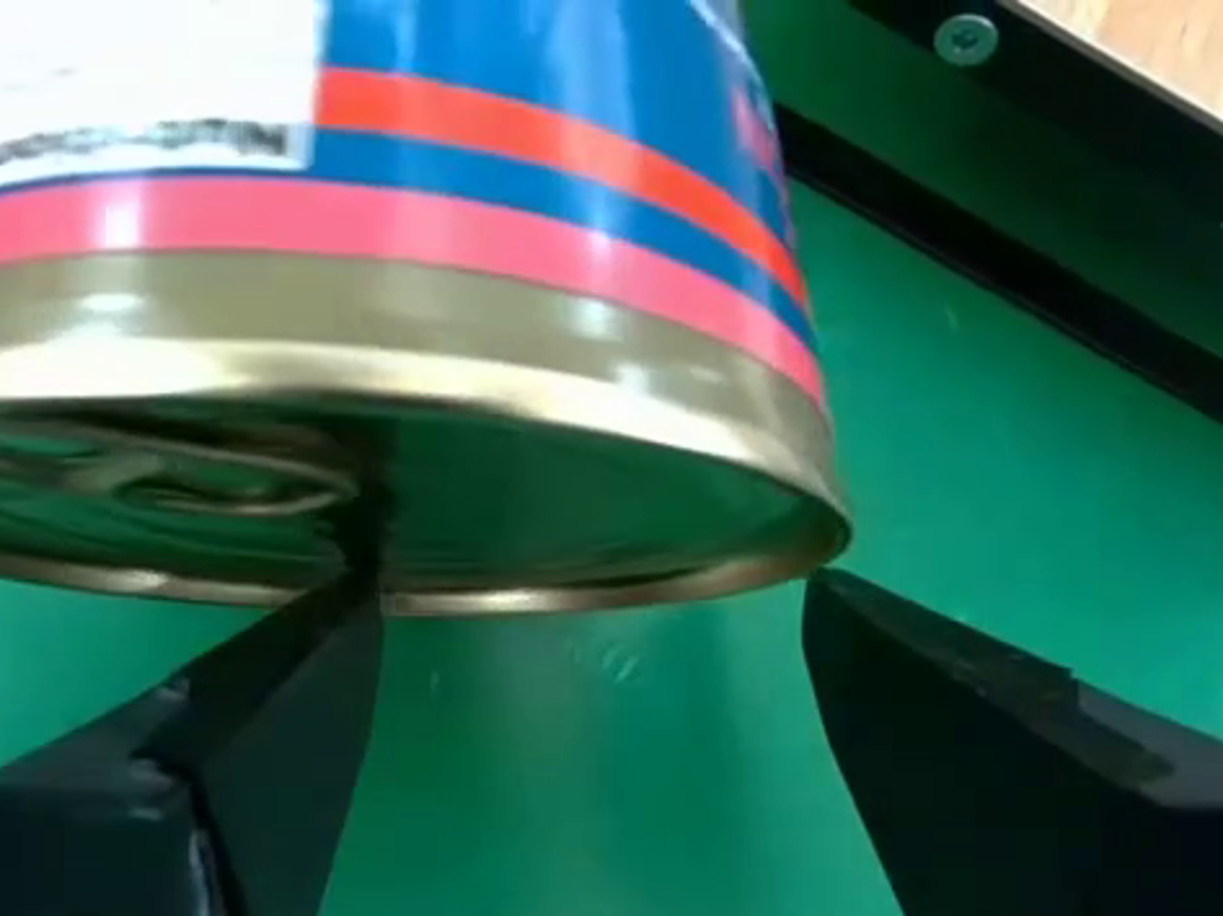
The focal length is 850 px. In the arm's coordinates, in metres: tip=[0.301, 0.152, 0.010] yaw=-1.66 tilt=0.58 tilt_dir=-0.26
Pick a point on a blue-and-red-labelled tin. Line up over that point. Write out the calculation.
Blue-and-red-labelled tin: at (298, 262)
Spot straight below the gripper: (569, 618)
Offset right in the picture ~ -0.031 m
Offset up in the picture ~ 0.018 m
Picture right, in the arm's axes = (cos(yaw), sin(yaw)) = (cos(-1.66), sin(-1.66)) = (-0.089, -0.996)
Picture up, in the arm's axes = (-sin(yaw), cos(yaw)) = (0.996, -0.089)
Move = offset right * picture right + offset up * picture up = -0.031 * (-0.089, -0.996) + 0.018 * (0.996, -0.089) = (0.021, 0.029) m
Goal = tip + move = (0.301, 0.152) + (0.021, 0.029) = (0.322, 0.181) m
Distance to move = sqrt(0.021**2 + 0.029**2) = 0.036 m
Lined up before the move (within 0.02 m)? 0.036 >= 0.02, so no
